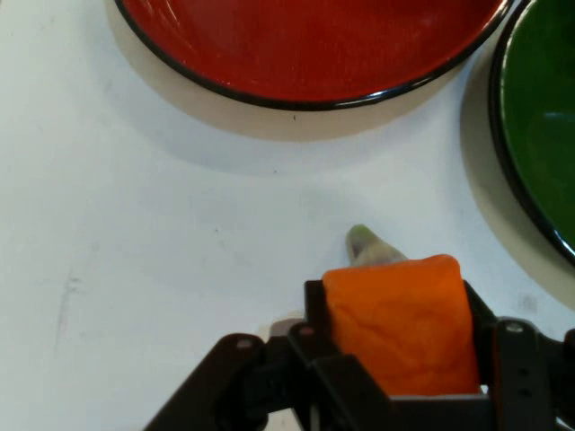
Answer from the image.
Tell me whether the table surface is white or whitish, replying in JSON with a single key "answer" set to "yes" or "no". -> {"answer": "yes"}
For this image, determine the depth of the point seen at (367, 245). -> approx. 27.9 centimeters
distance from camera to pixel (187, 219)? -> approx. 30.2 centimeters
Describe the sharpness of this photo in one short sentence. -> The photo is slightly soft and a little grainy.
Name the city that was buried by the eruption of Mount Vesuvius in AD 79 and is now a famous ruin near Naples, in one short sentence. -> The city was Pompeii.
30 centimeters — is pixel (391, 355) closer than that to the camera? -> yes
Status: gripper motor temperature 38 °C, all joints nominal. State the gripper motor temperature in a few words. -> 38 °C
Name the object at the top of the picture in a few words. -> A red dish with a black rim
